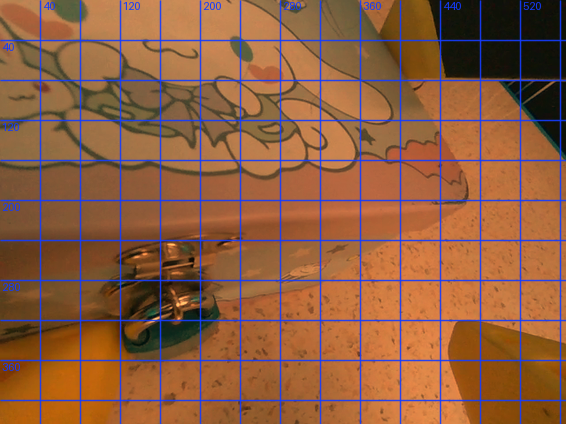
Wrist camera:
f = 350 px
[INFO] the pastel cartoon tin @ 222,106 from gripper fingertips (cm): 6.2
